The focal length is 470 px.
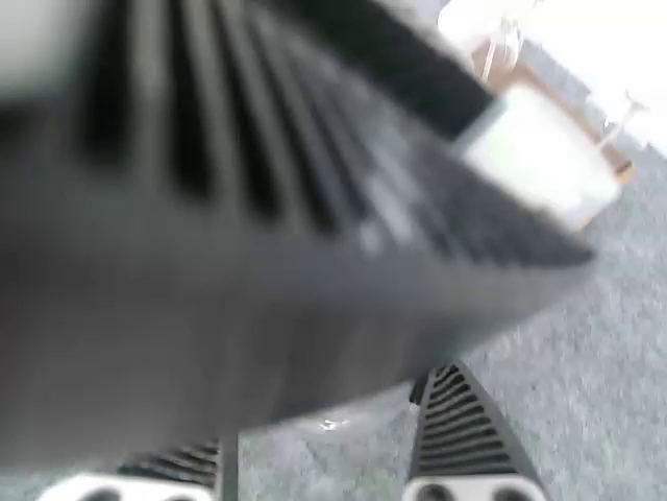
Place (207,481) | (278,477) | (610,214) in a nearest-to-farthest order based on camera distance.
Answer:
(207,481) → (278,477) → (610,214)

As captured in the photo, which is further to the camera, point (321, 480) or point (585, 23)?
point (585, 23)

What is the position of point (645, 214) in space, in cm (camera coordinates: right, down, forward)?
(24.6, -3.0, 38.3)

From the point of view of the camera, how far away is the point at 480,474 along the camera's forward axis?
0.265 feet

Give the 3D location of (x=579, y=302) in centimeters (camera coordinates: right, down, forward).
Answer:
(15.2, 3.3, 30.3)

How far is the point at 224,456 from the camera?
0.084 m

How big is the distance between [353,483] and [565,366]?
0.140 meters

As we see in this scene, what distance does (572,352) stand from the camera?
278mm

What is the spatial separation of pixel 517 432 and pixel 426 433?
0.183 m

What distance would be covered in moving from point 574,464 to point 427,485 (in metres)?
0.215

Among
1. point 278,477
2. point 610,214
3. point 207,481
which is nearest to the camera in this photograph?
point 207,481

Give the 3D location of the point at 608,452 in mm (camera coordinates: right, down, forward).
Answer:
(144, 109, 255)

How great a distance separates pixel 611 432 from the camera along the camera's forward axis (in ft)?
0.855

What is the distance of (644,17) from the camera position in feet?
1.276

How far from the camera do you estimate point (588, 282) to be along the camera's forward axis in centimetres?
32.0

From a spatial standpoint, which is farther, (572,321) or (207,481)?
(572,321)

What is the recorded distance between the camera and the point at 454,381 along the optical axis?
107 millimetres

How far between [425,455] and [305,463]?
146 mm

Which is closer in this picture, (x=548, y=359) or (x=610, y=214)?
(x=548, y=359)

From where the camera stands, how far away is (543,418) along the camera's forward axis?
254 mm

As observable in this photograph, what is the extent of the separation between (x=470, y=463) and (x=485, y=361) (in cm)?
18.8

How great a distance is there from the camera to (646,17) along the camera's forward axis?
1.272 ft
